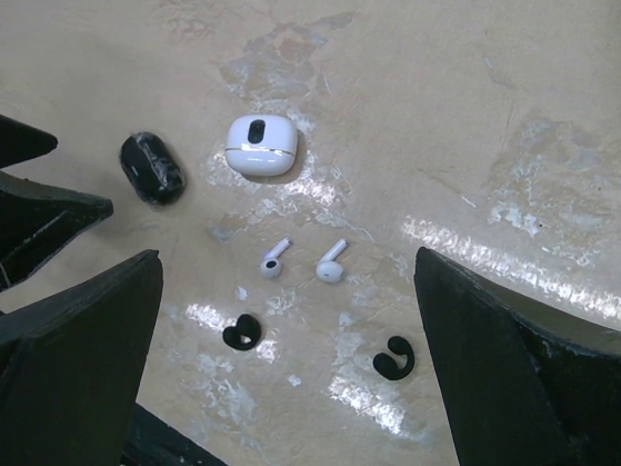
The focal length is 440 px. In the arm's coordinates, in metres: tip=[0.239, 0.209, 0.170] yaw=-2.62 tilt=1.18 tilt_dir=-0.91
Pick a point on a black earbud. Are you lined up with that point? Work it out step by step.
Black earbud: at (243, 335)
Spot straight below the gripper: (360, 294)
Error right in the image ≈ -0.080 m
Error up in the image ≈ -0.027 m
Image right, in the arm's axes = (cos(yaw), sin(yaw)) = (cos(-2.62), sin(-2.62)) = (-0.867, -0.498)
Image up, in the arm's axes = (-sin(yaw), cos(yaw)) = (0.498, -0.867)
Move = error right × image right + error up × image up = -0.080 × (-0.867, -0.498) + (-0.027) × (0.498, -0.867) = (0.056, 0.063) m
Target = tip + move = (0.239, 0.209) + (0.056, 0.063) = (0.295, 0.272) m
Distance to move = √(0.056² + 0.063²) = 0.084 m
Lined up (within 0.02 m)? 0.084 ≥ 0.02, so no
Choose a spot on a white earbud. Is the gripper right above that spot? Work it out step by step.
White earbud: at (330, 271)
Spot straight below the gripper: (360, 294)
Error right in the image ≈ -0.017 m
Error up in the image ≈ 0.014 m
Image right, in the arm's axes = (cos(yaw), sin(yaw)) = (cos(-2.62), sin(-2.62)) = (-0.867, -0.498)
Image up, in the arm's axes = (-sin(yaw), cos(yaw)) = (0.498, -0.867)
Move = error right × image right + error up × image up = -0.017 × (-0.867, -0.498) + 0.014 × (0.498, -0.867) = (0.022, -0.004) m
Target = tip + move = (0.239, 0.209) + (0.022, -0.004) = (0.261, 0.205) m
Distance to move = √(0.022² + (-0.004)²) = 0.022 m
Lined up (within 0.02 m)? 0.022 ≥ 0.02, so no
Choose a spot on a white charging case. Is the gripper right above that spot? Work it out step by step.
White charging case: at (261, 148)
Spot straight below the gripper: (360, 294)
Error right in the image ≈ -0.061 m
Error up in the image ≈ 0.101 m
Image right, in the arm's axes = (cos(yaw), sin(yaw)) = (cos(-2.62), sin(-2.62)) = (-0.867, -0.498)
Image up, in the arm's axes = (-sin(yaw), cos(yaw)) = (0.498, -0.867)
Move = error right × image right + error up × image up = -0.061 × (-0.867, -0.498) + 0.101 × (0.498, -0.867) = (0.103, -0.057) m
Target = tip + move = (0.239, 0.209) + (0.103, -0.057) = (0.342, 0.152) m
Distance to move = √(0.103² + (-0.057)²) = 0.118 m
Lined up (within 0.02 m)? 0.118 ≥ 0.02, so no
